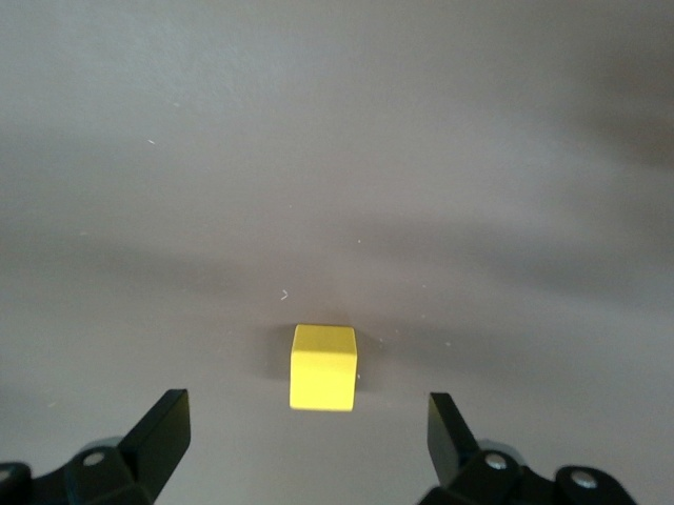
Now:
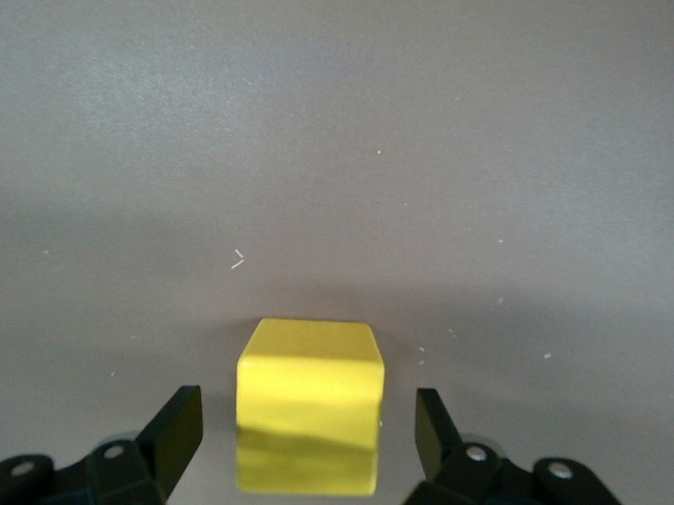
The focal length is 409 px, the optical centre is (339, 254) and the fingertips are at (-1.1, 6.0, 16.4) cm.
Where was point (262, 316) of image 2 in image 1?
[297, 322]
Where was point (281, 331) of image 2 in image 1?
[308, 334]
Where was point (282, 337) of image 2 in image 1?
[309, 338]
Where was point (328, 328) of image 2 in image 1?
[331, 331]
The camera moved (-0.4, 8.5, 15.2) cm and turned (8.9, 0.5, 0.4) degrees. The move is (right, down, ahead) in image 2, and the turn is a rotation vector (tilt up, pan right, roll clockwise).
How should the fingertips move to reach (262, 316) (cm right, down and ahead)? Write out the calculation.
Same point in image 1: (297, 322)
Lens distortion: small
Corrected for the turn = (297, 322) rotated by (-8.9, -0.5, -0.4) degrees = (292, 390)
Parallax in y = 390 - 316 = 74 px
Pixels from centre = 390 - 254 = 136 px
Depth = (focal length * move down - pixels from centre * move ahead) / parallax = (409 * 8.5 - 136 * 15.2) / 74 = (3476.5 - 2067.2) / 74 = 1409.3 / 74 = 19.0 cm
Right of the camera = (x - centre x) * depth / focal length = (262 - 339) * 19.0 / 409 = -3.6 cm
Down from the camera = (y - centre y) * depth / focal length = (316 - 254) * 19.0 / 409 = 2.9 cm
Offset = (right, down, depth) - fingertips = (-3.6, 2.9, 19.0) - (-1.1, 6.0, 16.4) = (-2.5, -3.1, 2.6) cm
Between the fingers? no
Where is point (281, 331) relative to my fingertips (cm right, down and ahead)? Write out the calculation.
Same point in image 1: (308, 334)
Lens distortion: small
Corrected for the turn = (308, 334) rotated by (-8.9, -0.5, -0.4) degrees = (304, 403)
Parallax in y = 403 - 331 = 72 px
Pixels from centre = 403 - 254 = 149 px
Depth = (focal length * move down - pixels from centre * move ahead) / parallax = (409 * 8.5 - 149 * 15.2) / 72 = (3476.5 - 2264.8) / 72 = 1211.7 / 72 = 16.8 cm
Right of the camera = (x - centre x) * depth / focal length = (281 - 339) * 16.8 / 409 = -2.4 cm
Down from the camera = (y - centre y) * depth / focal length = (331 - 254) * 16.8 / 409 = 3.2 cm
Offset = (right, down, depth) - fingertips = (-2.4, 3.2, 16.8) - (-1.1, 6.0, 16.4) = (-1.3, -2.8, 0.4) cm
Between the fingers? no
